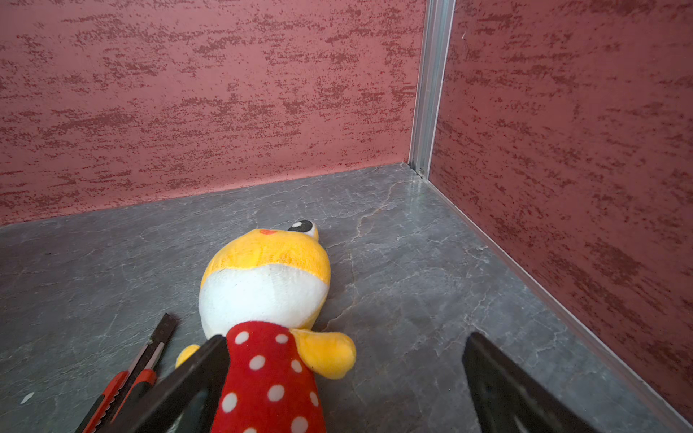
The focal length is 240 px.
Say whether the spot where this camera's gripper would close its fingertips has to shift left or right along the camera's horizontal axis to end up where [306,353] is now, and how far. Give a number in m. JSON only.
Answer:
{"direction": "left", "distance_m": 0.022}

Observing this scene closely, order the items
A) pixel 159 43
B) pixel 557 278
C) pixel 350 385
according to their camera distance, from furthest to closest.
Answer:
pixel 159 43
pixel 557 278
pixel 350 385

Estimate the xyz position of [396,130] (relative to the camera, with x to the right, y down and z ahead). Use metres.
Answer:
(0.109, -0.149, 0.491)

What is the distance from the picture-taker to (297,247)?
0.193 metres

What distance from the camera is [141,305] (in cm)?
25.3

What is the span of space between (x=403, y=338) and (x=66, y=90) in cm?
52.2

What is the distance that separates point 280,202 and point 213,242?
11.2cm

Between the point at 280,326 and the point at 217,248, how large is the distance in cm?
19.4

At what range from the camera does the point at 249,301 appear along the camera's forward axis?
166mm

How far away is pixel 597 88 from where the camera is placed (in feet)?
0.725

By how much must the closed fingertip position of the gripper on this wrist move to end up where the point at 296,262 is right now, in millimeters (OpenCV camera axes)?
(-33, -14, 88)

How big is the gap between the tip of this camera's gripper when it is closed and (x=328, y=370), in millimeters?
73

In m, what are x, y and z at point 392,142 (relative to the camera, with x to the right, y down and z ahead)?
(0.105, -0.131, 0.504)

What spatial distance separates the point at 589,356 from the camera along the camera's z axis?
7.65 inches

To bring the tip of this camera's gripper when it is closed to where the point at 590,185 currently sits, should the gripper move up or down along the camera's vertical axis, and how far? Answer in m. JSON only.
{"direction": "up", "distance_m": 0.073}

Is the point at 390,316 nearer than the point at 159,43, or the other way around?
the point at 390,316

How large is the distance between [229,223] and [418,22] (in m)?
0.427

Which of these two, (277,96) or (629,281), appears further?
(277,96)

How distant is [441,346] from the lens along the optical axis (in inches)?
8.13

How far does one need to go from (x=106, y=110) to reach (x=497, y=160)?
0.571m

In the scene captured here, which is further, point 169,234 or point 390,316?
point 169,234

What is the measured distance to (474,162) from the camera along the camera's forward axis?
386 millimetres

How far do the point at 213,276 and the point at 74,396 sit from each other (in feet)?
0.485

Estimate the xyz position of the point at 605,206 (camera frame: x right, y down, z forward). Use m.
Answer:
(0.248, -0.003, 0.229)

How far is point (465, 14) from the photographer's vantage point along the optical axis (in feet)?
1.168

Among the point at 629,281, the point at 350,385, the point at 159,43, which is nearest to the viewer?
the point at 350,385

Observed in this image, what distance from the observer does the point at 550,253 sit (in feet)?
0.942
